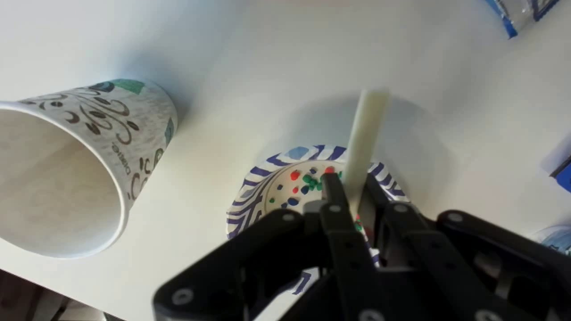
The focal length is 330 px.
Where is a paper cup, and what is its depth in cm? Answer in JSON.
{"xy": [86, 137], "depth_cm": 14.9}
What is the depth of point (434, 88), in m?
0.24
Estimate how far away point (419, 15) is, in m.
0.22
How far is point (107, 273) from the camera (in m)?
0.35
